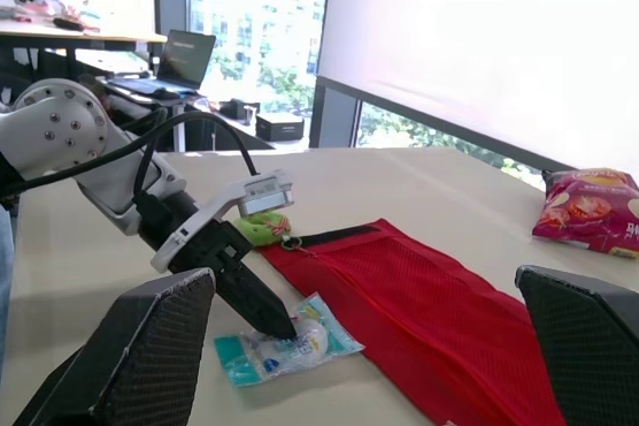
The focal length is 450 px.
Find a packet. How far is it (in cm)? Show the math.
Position in the image: (254, 357)
Edges: (220, 364), (338, 321)
Apparent size = √((338 − 220)² + (364 − 321)²) = 126 px
Real size ≈ 9.9 cm
Depth = focal length × real size ÷ apparent size = 450 × 9.9 ÷ 126 = 35.4 cm
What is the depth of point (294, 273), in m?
0.435
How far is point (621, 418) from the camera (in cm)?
6.8
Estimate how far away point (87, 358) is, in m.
0.064
